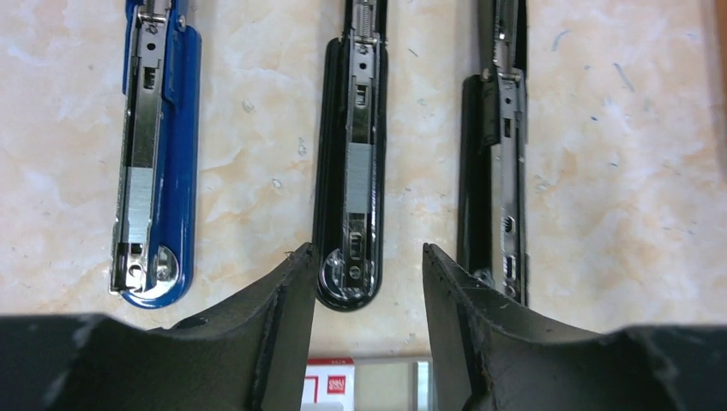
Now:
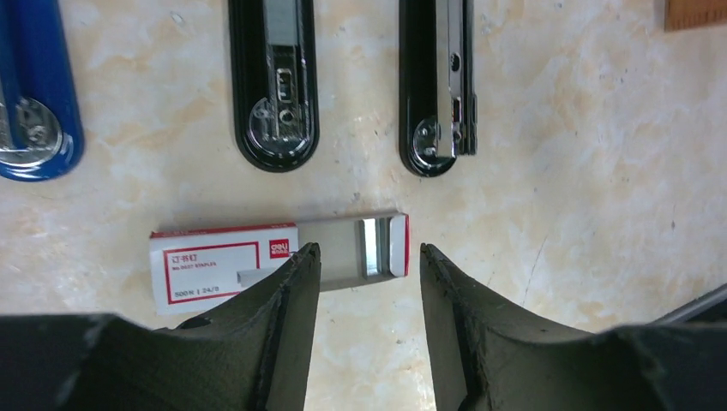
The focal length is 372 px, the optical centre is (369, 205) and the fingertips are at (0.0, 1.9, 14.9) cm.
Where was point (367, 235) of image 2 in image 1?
[420, 378]
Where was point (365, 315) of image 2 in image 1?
out of view
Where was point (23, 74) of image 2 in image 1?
[163, 227]
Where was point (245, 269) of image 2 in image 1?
[303, 402]
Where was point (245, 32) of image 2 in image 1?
[328, 195]
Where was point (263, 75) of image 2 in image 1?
[338, 232]
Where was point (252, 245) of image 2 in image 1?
[312, 379]
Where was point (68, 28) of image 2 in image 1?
[198, 194]
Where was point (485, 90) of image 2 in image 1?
[540, 241]
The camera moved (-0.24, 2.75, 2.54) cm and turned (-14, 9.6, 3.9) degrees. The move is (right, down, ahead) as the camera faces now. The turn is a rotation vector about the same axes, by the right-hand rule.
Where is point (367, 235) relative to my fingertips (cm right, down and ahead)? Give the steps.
Same point in image 1: (420, 378)
Lens distortion: small
Corrected for the turn = (420, 378) rotated by (14, -9.6, -3.9) degrees = (363, 274)
Shift in y = 274 − 235 = 39 px
Pixels from centre = 274 − 205 = 69 px
Depth = (focal length × move down − pixels from centre × move ahead) ÷ shift = (372 × 2.75 − 69 × 2.54) ÷ 39 = (1023 − 175.26) ÷ 39 = 847.74 ÷ 39 = 21.7 cm
Right of the camera = (x − centre x) × depth ÷ focal length = (367 − 369) × 21.7 ÷ 372 = -0.1 cm
Down from the camera = (y − centre y) × depth ÷ focal length = (235 − 205) × 21.7 ÷ 372 = 1.8 cm
Offset = (right, down, depth) − fingertips = (-0.1, 1.8, 21.7) − (0.0, 1.9, 14.9) = (-0.1, -0.1, 6.8) cm
Between the fingers? no
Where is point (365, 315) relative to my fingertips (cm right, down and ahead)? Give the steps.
Same point in image 1: out of view, so can't triangulate
Depth by eye ≈ 22.8 cm
Right of the camera = (x − centre x) × depth ÷ focal length = (365 − 369) × 22.8 ÷ 372 = -0.2 cm
Down from the camera = (y − centre y) × depth ÷ focal length = (315 − 205) × 22.8 ÷ 372 = 6.7 cm
Offset = (right, down, depth) − fingertips = (-0.2, 6.7, 22.8) − (0.0, 1.9, 14.9) = (-0.2, 4.8, 7.9) cm
Between the fingers? no
